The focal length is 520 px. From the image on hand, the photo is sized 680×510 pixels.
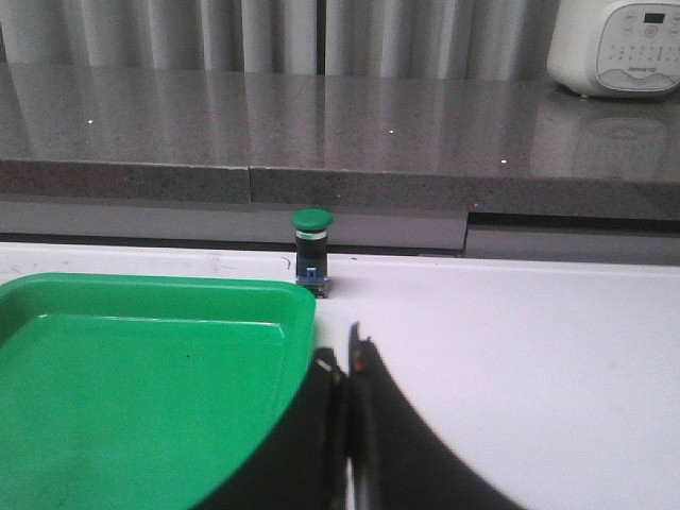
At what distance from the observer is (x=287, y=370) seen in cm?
35.2

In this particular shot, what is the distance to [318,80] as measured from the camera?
99.1cm

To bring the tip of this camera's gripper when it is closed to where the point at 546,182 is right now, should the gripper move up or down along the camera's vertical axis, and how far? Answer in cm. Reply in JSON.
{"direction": "up", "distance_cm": 9.1}

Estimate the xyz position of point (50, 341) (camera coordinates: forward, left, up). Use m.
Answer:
(0.412, 0.224, -0.077)

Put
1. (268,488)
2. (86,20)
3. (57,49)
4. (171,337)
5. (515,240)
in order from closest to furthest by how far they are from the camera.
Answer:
(268,488), (171,337), (515,240), (86,20), (57,49)

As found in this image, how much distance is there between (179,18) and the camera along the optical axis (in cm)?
98.8

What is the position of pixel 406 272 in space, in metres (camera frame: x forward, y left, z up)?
(0.528, -0.070, -0.030)

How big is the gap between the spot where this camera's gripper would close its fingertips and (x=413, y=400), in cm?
26.5

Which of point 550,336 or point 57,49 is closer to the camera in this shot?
point 550,336

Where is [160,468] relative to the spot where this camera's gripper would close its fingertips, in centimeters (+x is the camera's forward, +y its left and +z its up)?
(19.0, 10.5, -9.9)

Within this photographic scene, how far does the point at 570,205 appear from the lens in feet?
1.705

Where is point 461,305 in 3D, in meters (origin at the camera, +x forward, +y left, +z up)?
(0.476, -0.113, -0.057)

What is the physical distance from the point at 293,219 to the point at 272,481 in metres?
0.398

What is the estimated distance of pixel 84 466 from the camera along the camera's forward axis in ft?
1.004

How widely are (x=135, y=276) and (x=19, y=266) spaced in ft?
0.534

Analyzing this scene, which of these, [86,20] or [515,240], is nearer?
[515,240]

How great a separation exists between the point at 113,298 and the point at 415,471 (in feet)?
1.379

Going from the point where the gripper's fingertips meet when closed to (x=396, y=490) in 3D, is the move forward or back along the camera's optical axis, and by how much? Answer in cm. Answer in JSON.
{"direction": "back", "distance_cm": 5.3}

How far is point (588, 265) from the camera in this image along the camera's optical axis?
54.8 centimetres

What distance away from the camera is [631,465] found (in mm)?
318

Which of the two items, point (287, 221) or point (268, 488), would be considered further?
point (287, 221)

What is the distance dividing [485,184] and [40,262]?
0.451 meters

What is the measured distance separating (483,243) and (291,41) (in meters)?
0.641

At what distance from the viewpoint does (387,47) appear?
3.252ft

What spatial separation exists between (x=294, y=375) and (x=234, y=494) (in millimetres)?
287

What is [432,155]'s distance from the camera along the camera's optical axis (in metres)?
0.575

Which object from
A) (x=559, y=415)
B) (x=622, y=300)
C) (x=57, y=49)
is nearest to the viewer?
(x=559, y=415)
